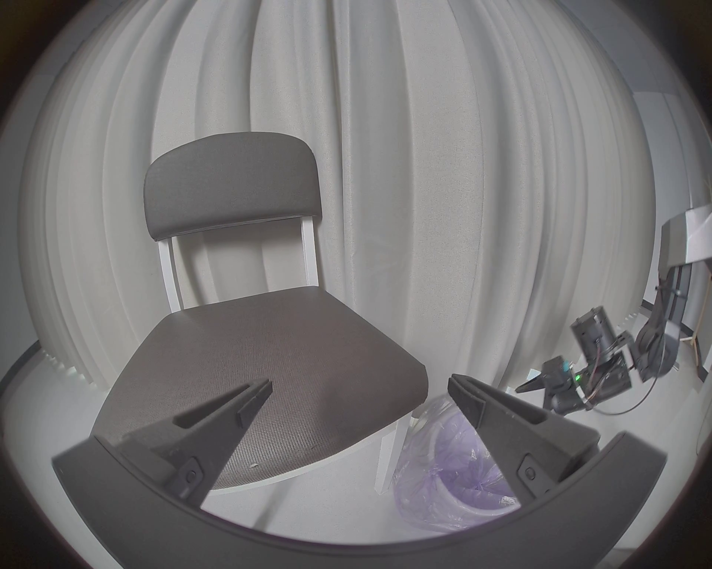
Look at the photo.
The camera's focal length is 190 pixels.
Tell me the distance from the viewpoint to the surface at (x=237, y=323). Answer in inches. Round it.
About 11 in.
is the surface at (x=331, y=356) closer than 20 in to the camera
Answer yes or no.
yes
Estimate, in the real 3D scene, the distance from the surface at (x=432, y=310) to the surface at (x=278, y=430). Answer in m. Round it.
It comes to 0.37 m.
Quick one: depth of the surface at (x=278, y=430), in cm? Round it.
That's 12 cm.
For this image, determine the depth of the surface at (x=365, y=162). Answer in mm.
Looks like 272 mm.
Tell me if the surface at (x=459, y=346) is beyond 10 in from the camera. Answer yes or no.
yes
